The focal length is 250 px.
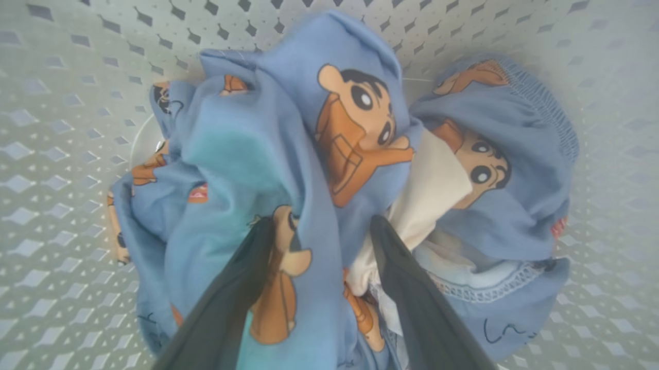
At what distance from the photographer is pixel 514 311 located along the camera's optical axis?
4.86 inches

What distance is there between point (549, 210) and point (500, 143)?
1.53 inches

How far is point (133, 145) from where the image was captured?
143 mm

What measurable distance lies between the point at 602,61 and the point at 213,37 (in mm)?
186

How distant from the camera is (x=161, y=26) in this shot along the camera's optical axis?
0.338ft

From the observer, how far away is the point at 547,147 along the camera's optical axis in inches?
4.49

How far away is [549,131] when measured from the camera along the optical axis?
0.117 m

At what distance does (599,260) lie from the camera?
135mm

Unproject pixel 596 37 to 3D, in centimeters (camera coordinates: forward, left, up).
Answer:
(10.7, -12.3, 7.6)

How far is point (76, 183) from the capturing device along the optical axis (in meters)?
0.115

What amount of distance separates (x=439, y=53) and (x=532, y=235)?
113mm

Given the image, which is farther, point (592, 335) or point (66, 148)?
point (592, 335)

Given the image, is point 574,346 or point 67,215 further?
point 574,346

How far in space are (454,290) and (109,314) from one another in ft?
0.582

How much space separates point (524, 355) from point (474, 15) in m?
0.200

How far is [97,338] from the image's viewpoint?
11.8 centimetres

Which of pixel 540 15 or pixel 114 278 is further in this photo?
pixel 114 278

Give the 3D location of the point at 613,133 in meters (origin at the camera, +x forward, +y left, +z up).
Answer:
(0.121, -0.144, 0.034)

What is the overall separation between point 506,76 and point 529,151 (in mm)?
45

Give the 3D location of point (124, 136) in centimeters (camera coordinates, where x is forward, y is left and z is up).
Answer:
(13.6, 11.5, 3.5)

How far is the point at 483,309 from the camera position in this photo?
122 millimetres
